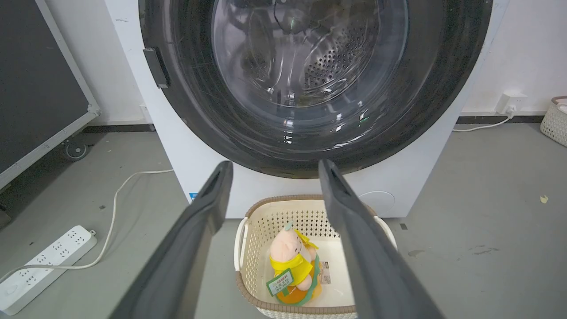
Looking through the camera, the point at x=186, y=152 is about 47.7 centimeters away.
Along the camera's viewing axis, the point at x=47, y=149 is 77.6 centimeters out.
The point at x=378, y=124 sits 37.8 centimeters from the camera.
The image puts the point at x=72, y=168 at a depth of 92.0 centimeters.
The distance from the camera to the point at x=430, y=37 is 29.8 centimeters.
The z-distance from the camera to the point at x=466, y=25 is 27.4 centimeters.
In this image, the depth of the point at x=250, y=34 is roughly 36.2 centimeters.
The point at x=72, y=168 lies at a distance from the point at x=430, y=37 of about 131.2 centimeters.
